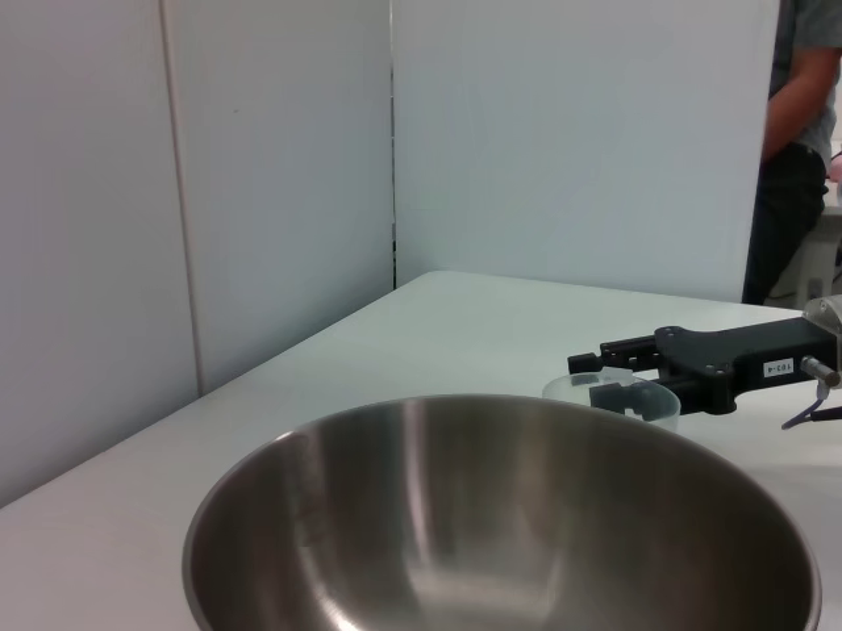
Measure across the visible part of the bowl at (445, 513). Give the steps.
Real size ≈ 21.5 cm
Edge pixels: (198, 513), (784, 513)
Size in the image = 784 - 198 = 586 px
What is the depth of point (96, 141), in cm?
50.8
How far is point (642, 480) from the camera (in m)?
0.352
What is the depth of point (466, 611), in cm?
36.7
